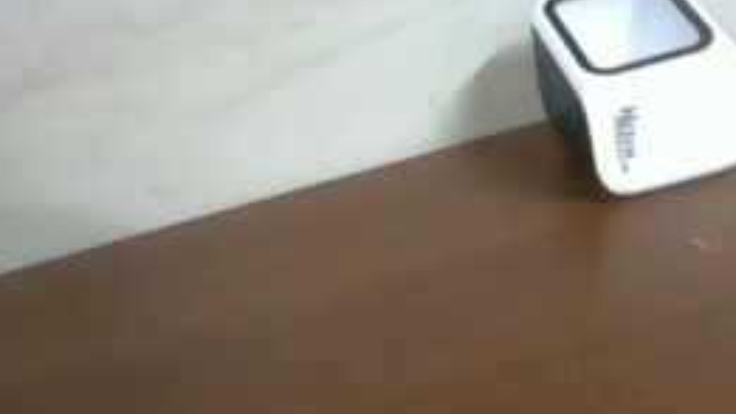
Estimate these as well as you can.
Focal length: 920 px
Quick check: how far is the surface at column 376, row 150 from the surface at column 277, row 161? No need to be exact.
7cm

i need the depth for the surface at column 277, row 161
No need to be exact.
63cm

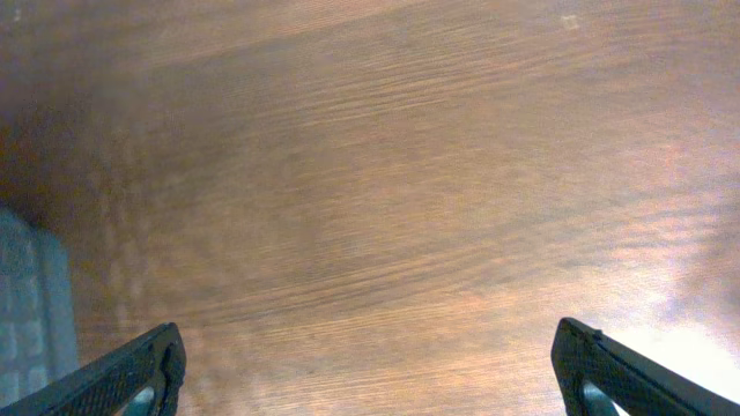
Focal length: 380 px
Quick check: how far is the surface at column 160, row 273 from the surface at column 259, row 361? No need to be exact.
13cm

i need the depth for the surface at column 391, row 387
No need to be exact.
31cm

